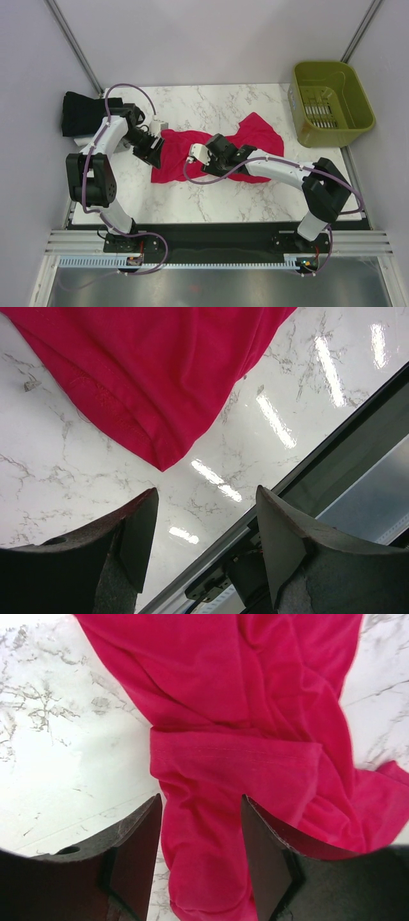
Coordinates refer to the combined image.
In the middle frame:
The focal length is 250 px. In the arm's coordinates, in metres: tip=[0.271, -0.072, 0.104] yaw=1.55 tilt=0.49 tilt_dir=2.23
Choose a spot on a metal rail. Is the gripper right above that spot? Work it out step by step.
Metal rail: at (364, 493)
Going straight down, the gripper lands at: (166, 431)
Error right in the image ≈ 0.370 m
Error up in the image ≈ -0.214 m
Image right, in the arm's axes = (cos(yaw), sin(yaw)) = (cos(1.55), sin(1.55)) = (0.021, 1.000)
Image up, in the arm's axes = (-sin(yaw), cos(yaw)) = (-1.000, 0.021)
Move = error right × image right + error up × image up = 0.370 × (0.021, 1.000) + (-0.214) × (-1.000, 0.021) = (0.222, 0.366) m
Goal = tip + move = (0.271, -0.072) + (0.222, 0.366) = (0.493, 0.294) m
Length of the move = √(0.222² + 0.366²) = 0.428 m
Lined up (within 0.02 m)? 0.428 ≥ 0.02, so no
